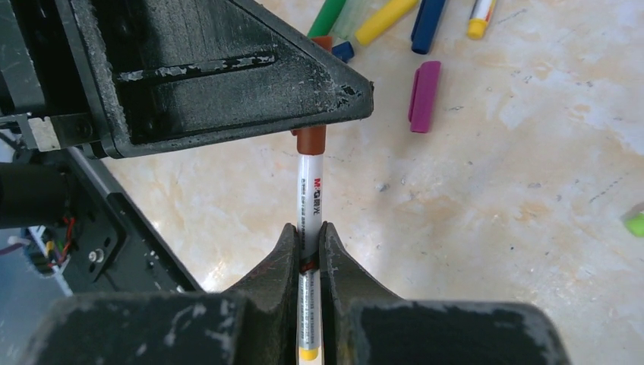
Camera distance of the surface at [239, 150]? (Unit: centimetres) 26.2
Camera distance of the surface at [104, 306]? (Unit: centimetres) 3.3
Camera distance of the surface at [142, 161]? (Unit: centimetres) 30.9
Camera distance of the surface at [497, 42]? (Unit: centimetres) 18.6
